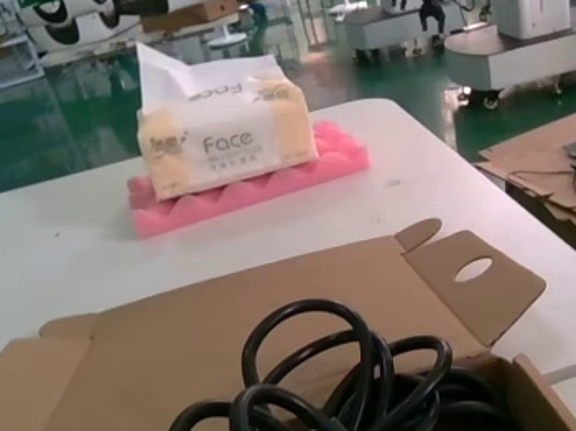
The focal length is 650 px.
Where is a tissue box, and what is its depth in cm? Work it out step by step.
Position in the image: (221, 122)
Edge pixels: (139, 125), (299, 87)
Size in the image = √((299 − 139)² + (125 − 87)²) = 164 px
Physical size ≈ 15.0 cm
Distance from the camera = focal length × physical size ÷ size in the image = 650 × 15.0 ÷ 164 = 59.5 cm
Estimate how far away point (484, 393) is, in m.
0.29
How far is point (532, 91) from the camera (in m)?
2.72
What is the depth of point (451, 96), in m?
2.97
